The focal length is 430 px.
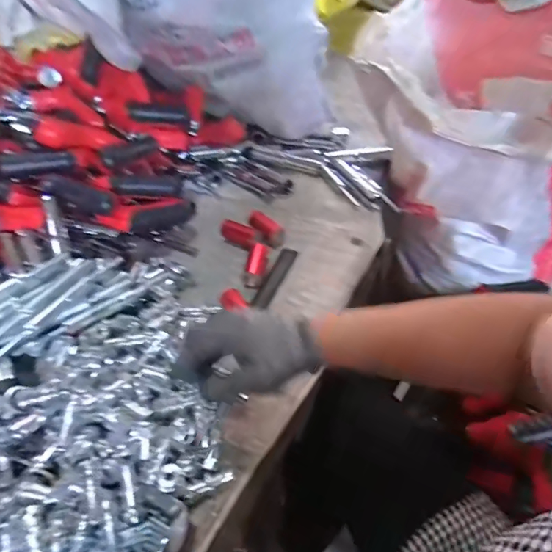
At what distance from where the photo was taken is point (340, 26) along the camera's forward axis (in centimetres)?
134.7

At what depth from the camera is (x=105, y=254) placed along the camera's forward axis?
66.6 cm

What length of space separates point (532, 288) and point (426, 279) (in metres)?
0.19

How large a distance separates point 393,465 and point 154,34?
2.459 ft

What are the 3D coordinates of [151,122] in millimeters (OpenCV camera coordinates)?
(-211, -261, 727)

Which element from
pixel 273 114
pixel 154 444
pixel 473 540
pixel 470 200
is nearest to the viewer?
pixel 154 444

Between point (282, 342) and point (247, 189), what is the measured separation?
46.8 cm

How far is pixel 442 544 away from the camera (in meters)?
0.49

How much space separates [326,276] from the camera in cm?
61.1

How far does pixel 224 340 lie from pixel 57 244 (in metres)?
0.38

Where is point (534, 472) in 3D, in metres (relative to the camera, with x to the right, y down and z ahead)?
(0.316, 0.241, 0.525)

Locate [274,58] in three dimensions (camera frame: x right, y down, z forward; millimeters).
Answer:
(-2, -406, 800)

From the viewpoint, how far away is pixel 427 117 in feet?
1.82

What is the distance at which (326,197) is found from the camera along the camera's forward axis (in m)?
0.74

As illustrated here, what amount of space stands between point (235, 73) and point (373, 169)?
11.88 inches

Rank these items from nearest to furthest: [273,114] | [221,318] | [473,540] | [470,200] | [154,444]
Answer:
[221,318] → [154,444] → [473,540] → [470,200] → [273,114]

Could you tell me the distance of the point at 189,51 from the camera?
726 millimetres

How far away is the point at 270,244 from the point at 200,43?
362mm

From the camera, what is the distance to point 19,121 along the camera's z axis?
27.56 inches

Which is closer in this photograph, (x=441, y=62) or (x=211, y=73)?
(x=211, y=73)

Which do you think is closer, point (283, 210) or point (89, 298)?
point (89, 298)

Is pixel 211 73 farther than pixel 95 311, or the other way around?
pixel 211 73

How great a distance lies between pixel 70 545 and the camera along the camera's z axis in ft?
1.22
